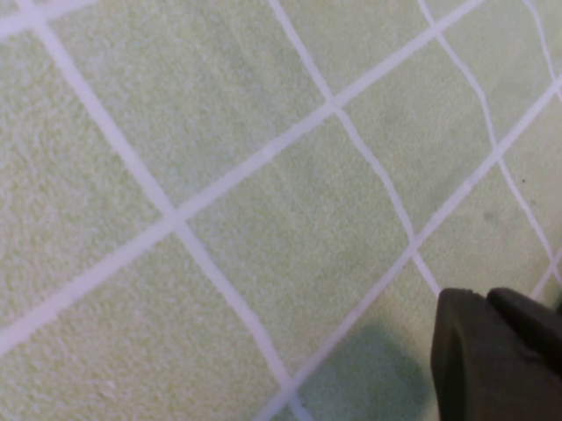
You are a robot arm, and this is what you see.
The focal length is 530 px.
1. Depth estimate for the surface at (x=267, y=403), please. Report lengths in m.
Approximately 0.098 meters.
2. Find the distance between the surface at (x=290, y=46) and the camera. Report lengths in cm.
It's roughly 11.4 centimeters from the lens.
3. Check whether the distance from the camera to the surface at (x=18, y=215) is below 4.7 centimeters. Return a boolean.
false
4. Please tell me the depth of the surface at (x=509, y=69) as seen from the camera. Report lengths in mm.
It's about 161 millimeters away.
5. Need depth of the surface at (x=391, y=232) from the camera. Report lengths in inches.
It's about 4.8 inches away.
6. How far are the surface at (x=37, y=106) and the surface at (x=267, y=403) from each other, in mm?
Around 65 millimeters, point to point.
